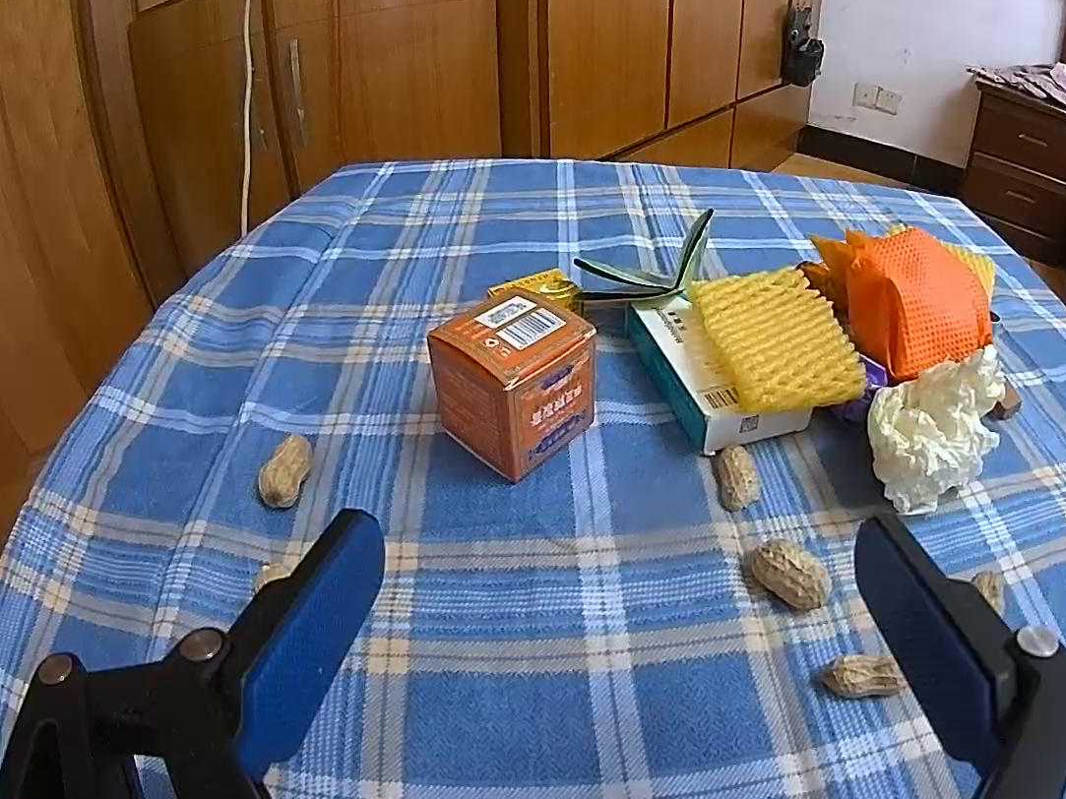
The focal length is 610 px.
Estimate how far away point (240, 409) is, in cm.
23.2
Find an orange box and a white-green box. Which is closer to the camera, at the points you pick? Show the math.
Orange box: pixel (513, 389), depth ≈ 18.9 cm
White-green box: pixel (708, 386), depth ≈ 23.2 cm
Compare the depths: 18.9 < 23.2
Answer: orange box
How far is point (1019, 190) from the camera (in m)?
1.57
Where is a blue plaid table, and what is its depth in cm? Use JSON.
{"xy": [532, 728], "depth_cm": 14.3}
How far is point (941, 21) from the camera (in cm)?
170.6
